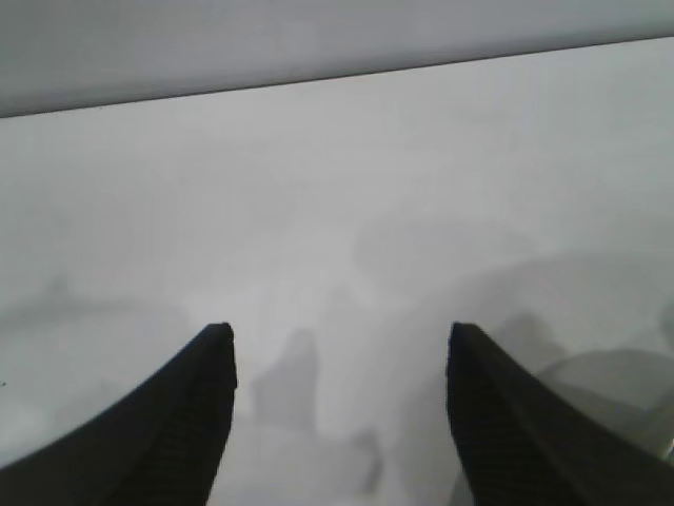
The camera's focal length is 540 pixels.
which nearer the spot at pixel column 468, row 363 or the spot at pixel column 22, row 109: the spot at pixel column 468, row 363
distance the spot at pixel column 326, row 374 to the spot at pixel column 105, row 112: 0.160 m
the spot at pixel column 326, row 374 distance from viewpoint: 0.248 m
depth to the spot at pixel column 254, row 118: 0.277 m
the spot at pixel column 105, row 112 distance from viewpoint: 0.257 m
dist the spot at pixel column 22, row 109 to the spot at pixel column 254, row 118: 0.105 m
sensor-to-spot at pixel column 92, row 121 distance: 0.255 m
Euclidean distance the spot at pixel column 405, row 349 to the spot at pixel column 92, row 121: 0.182 m
